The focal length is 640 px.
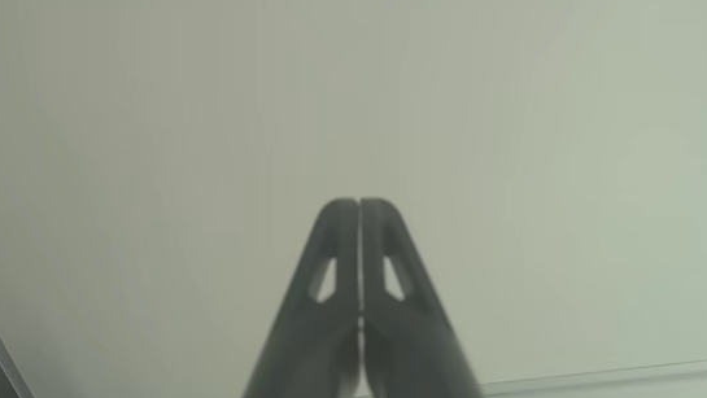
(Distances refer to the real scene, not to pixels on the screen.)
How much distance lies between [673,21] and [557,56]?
0.392 feet

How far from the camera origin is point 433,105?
65.7cm

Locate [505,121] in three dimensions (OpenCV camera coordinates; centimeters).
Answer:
(16.3, -8.4, 67.3)

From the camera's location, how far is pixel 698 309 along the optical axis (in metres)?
0.849

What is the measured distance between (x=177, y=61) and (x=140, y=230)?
0.219m

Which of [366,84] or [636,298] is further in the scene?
[636,298]

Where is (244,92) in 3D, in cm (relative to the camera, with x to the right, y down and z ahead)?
(-10.9, -10.8, 63.7)

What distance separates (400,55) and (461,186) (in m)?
0.178

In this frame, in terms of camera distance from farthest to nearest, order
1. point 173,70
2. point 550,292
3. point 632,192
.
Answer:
point 550,292 → point 632,192 → point 173,70

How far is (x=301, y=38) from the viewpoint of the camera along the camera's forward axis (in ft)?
1.991

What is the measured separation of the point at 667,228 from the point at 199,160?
1.844 feet

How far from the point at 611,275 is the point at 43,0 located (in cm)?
71.5

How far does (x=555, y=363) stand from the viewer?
90.4 cm

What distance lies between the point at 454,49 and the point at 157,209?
14.54 inches

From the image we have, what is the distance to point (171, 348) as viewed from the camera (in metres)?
0.850

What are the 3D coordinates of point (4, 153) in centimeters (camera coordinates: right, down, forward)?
(-36.5, -4.8, 66.7)

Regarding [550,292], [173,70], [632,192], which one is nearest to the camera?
[173,70]

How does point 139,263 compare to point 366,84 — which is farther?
point 139,263

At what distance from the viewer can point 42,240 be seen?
73.5 cm

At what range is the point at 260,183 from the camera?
704 millimetres

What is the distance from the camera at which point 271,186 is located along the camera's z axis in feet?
2.318

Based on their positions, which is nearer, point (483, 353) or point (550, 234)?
point (550, 234)

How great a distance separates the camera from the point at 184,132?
0.661 m
